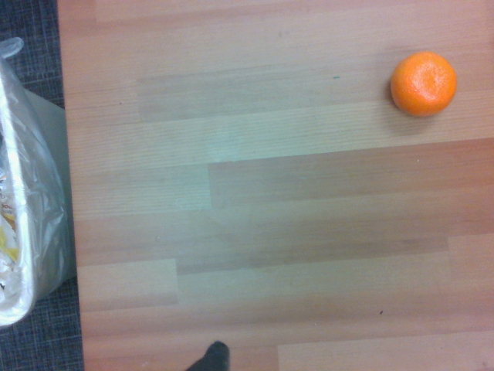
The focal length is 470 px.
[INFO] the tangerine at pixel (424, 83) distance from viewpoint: 389 mm
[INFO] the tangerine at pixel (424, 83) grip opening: 53 mm
